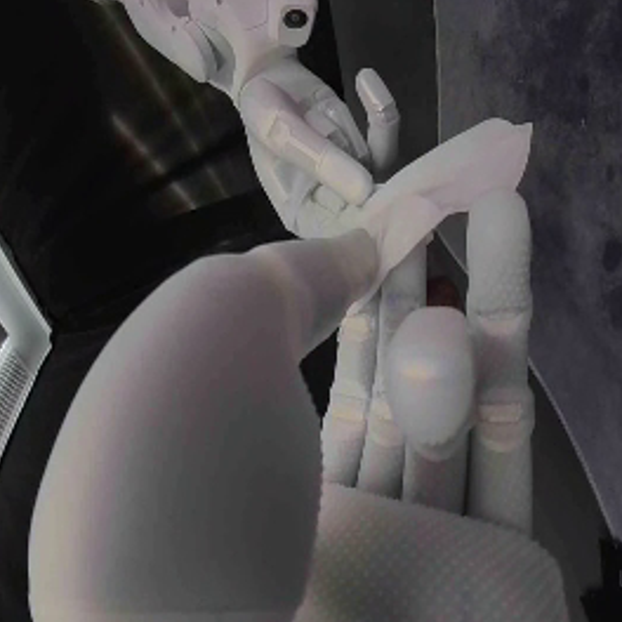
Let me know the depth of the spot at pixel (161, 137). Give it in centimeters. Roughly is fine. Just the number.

98

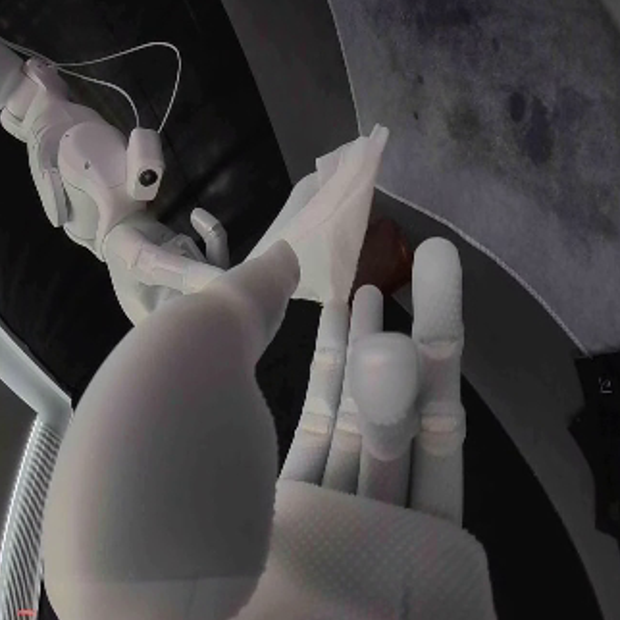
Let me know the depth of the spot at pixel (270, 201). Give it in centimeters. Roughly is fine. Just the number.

111

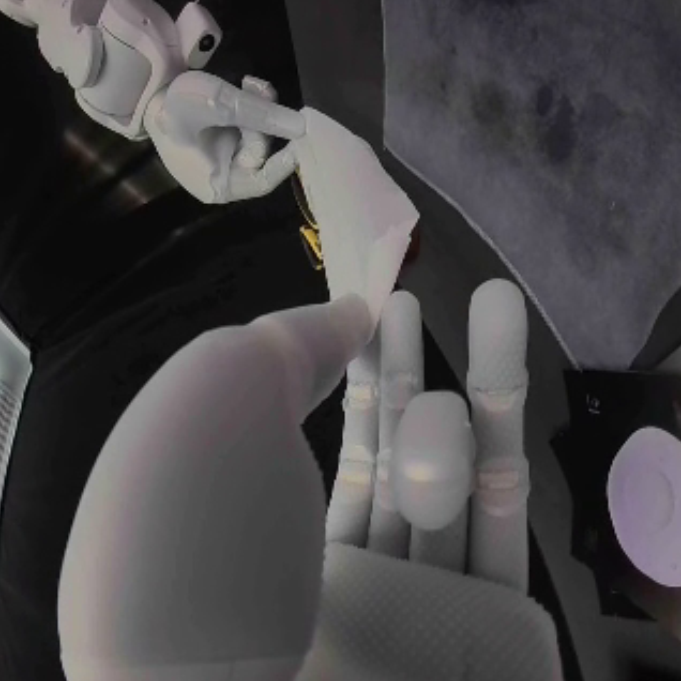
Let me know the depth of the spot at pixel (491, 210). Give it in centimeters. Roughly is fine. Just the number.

22

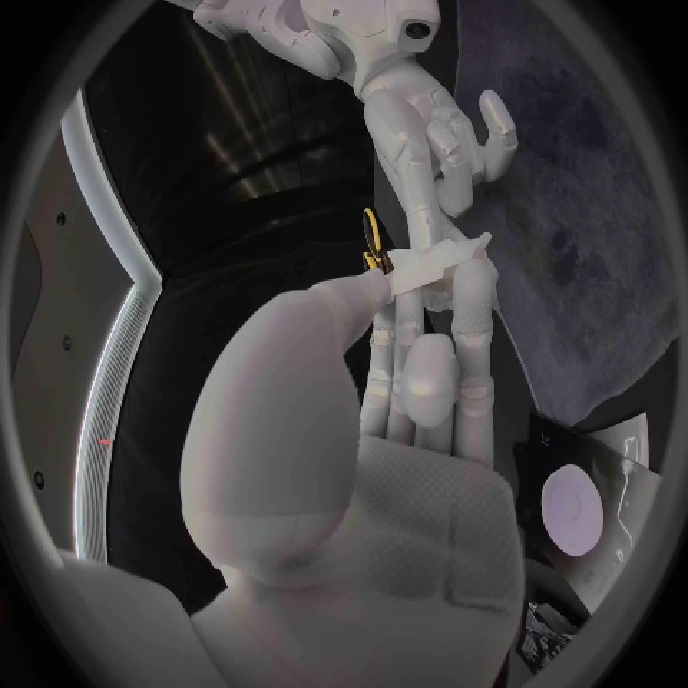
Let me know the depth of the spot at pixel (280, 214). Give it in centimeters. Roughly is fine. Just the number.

103

